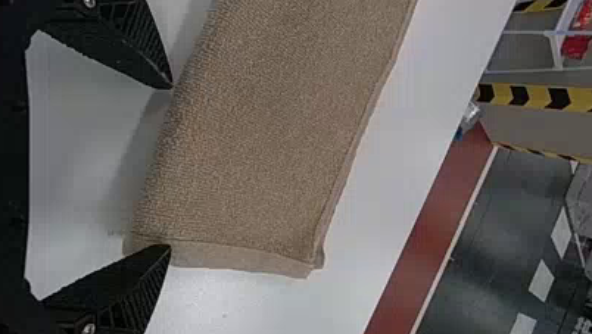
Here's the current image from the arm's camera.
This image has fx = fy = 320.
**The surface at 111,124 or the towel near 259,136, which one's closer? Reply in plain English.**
Checking the towel near 259,136 against the surface at 111,124, the one with less depth is the surface at 111,124.

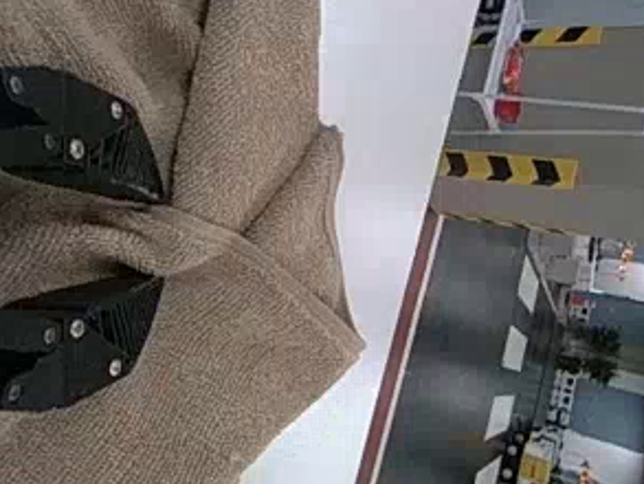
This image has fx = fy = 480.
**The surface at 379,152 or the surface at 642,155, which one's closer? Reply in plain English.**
Checking the surface at 642,155 against the surface at 379,152, the one with less depth is the surface at 379,152.

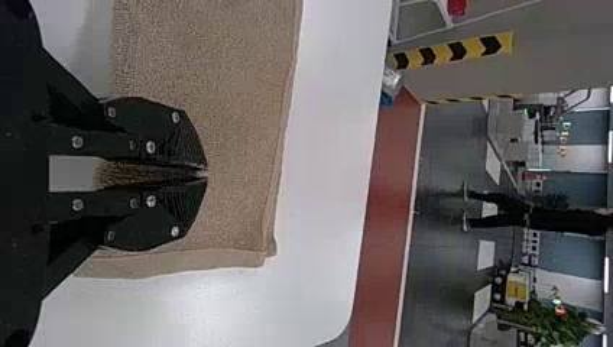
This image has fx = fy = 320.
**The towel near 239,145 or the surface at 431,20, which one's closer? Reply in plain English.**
Checking the surface at 431,20 against the towel near 239,145, the one with less depth is the towel near 239,145.

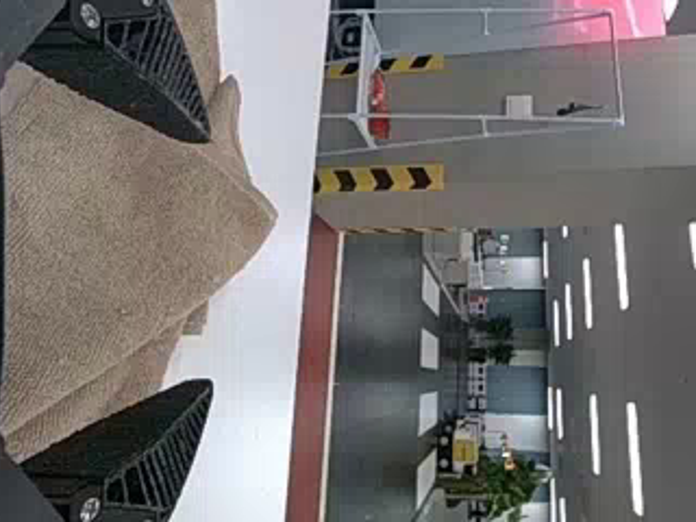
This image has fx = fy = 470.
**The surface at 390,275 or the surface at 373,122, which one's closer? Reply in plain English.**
Checking the surface at 373,122 against the surface at 390,275, the one with less depth is the surface at 373,122.

